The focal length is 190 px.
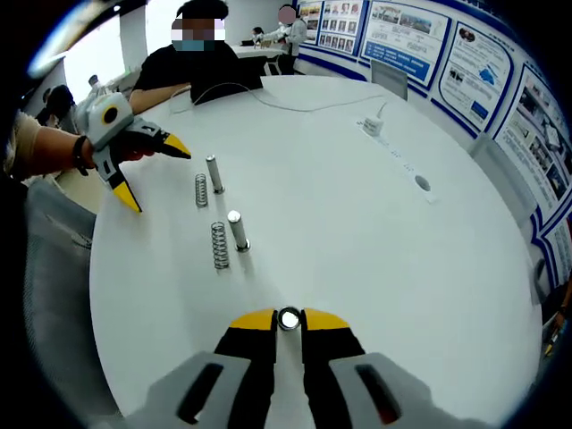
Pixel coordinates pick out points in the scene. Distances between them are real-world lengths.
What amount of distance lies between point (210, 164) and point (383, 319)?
261 millimetres

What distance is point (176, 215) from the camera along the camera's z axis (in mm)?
215

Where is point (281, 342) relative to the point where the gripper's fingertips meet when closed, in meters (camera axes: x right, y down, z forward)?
(-0.011, 0.052, 0.024)

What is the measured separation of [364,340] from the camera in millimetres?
153

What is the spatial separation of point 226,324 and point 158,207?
18.2cm

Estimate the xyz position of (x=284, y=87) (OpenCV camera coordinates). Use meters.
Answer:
(-0.016, -0.439, 0.511)

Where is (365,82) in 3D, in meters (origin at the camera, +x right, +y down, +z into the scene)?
(0.406, -0.730, 0.744)

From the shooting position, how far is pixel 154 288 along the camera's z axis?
0.525ft

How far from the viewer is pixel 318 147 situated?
0.314m

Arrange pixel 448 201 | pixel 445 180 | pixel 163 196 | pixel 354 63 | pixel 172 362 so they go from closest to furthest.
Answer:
pixel 172 362
pixel 163 196
pixel 448 201
pixel 445 180
pixel 354 63

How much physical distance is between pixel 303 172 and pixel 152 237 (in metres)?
0.231

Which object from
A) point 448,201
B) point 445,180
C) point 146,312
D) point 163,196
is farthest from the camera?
point 445,180

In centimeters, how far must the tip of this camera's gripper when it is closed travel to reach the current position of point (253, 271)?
7.4

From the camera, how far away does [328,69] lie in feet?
7.704

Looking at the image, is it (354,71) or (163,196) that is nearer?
(163,196)

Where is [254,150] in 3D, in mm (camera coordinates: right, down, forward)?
(-58, -116, 295)

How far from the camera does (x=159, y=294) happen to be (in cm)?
15.8

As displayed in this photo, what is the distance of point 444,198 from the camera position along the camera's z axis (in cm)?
28.6

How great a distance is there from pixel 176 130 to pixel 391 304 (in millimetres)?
500

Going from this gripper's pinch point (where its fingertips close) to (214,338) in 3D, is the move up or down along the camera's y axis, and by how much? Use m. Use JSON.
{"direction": "down", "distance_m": 0.051}

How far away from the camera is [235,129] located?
334 mm

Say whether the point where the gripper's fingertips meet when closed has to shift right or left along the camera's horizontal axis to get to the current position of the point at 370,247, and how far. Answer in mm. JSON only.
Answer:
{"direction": "right", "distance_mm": 95}

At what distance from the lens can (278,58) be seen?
65.09 inches

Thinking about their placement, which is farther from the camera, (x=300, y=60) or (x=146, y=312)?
(x=300, y=60)

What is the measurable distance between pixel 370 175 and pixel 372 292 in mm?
192

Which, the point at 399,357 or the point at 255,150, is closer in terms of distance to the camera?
the point at 399,357

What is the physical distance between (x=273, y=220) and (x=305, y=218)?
0.039 meters
